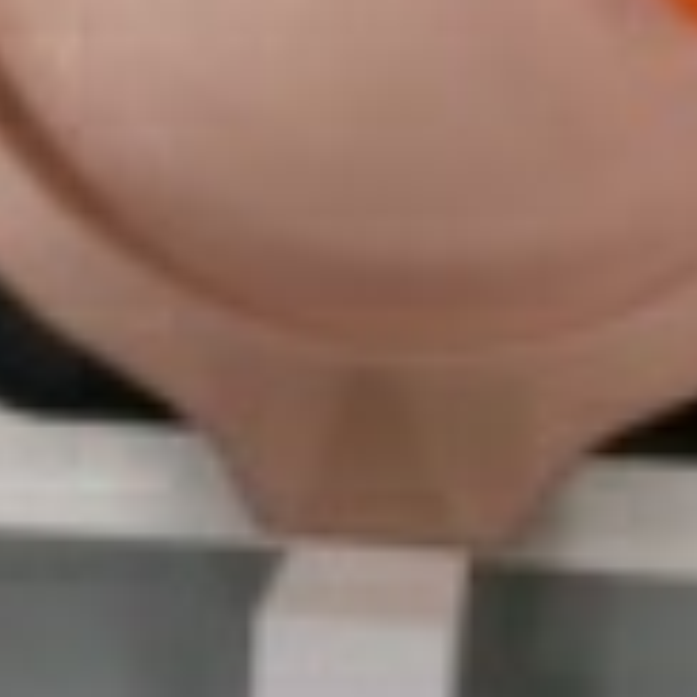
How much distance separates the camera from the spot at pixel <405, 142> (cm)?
Approximately 18.9 cm.
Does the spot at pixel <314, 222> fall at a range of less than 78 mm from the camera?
No.
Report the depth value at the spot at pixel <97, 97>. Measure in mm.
Approximately 192 mm.
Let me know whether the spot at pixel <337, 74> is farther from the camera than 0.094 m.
Yes.
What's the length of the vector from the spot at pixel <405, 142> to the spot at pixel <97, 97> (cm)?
Approximately 3.4 cm.
